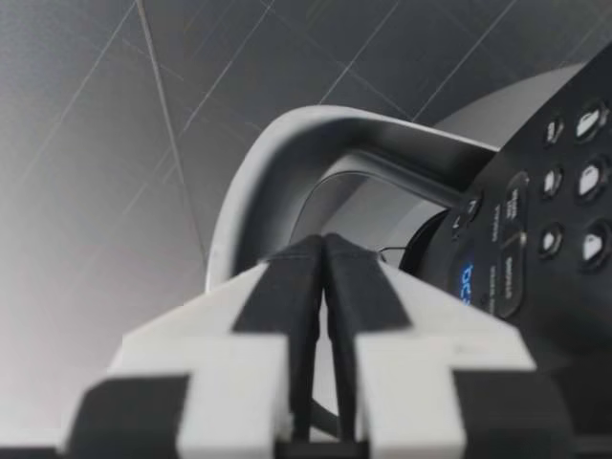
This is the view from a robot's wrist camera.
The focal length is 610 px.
**Question:** How far would I have to move to get from the spot at pixel [20, 309] to the spot at pixel [57, 362] in a straight line? Report lengths in metres.
**Answer:** 0.041

**Question:** Say whether the spot at pixel [63, 56] is located less than 0.6 m from the camera that shot this. Reply YES or NO.
**Answer:** YES

**Question:** In terms of distance to the camera, which is greater: the spot at pixel [78, 301] or the spot at pixel [75, 109]?
**Answer:** spot at pixel [78, 301]

**Question:** I'd like to know the distance between the spot at pixel [21, 309] and the spot at pixel [192, 154]. Report lengths in metres.
**Answer:** 0.123

**Question:** camera to the spot at pixel [20, 309] distance pls
Report lengths in metres.
**Answer:** 0.317

**Question:** Estimate the camera's range to the spot at pixel [21, 309]. Report lengths in metres.
**Answer:** 0.317

**Question:** How far does the spot at pixel [78, 301] sit from the spot at pixel [75, 109]? Report lengths in metres.
**Answer:** 0.107

**Question:** What's the camera's distance to the spot at pixel [57, 362]? Report lengths in metres.
**Answer:** 0.339

